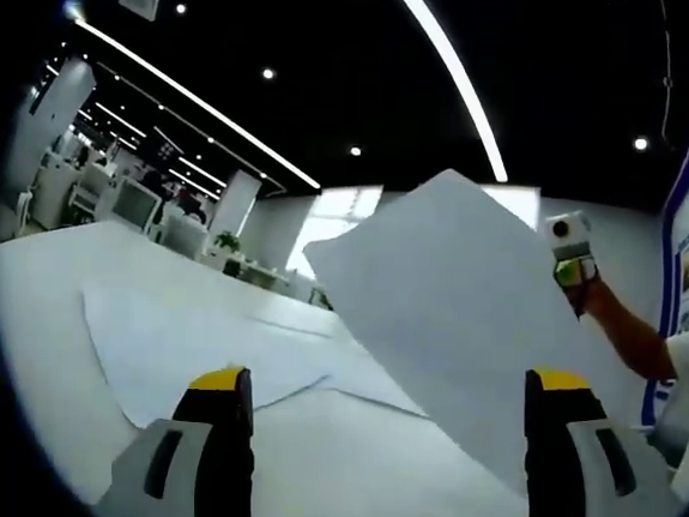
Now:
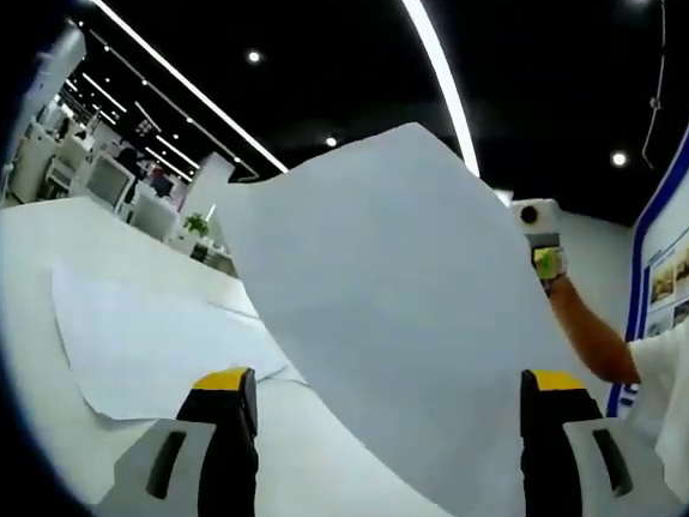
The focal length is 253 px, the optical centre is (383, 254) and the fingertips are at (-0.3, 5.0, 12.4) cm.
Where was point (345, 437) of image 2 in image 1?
[384, 435]
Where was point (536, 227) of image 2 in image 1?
[567, 239]
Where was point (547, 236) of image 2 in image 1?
[576, 247]
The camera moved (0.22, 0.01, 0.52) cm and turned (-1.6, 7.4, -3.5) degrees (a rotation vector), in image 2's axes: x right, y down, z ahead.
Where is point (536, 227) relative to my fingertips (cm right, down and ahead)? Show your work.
Same point in image 1: (567, 239)
Lens distortion: too large to triangulate
Depth by eye: about 26.9 cm
Right of the camera: about 18.8 cm
Down from the camera: about -3.3 cm
From the fingertips = (right, down, depth) - fingertips = (18.8, -3.3, 26.9) - (-0.3, 5.0, 12.4) = (19.1, -8.3, 14.5) cm
Is that point where the fingertips would close? no
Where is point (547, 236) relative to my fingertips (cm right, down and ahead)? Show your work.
Same point in image 1: (576, 247)
Lens distortion: too large to triangulate
Depth by eye: about 26.6 cm
Right of the camera: about 20.3 cm
Down from the camera: about -2.2 cm
From the fingertips = (right, down, depth) - fingertips = (20.3, -2.2, 26.6) - (-0.3, 5.0, 12.4) = (20.6, -7.2, 14.2) cm
Is that point where the fingertips would close? no
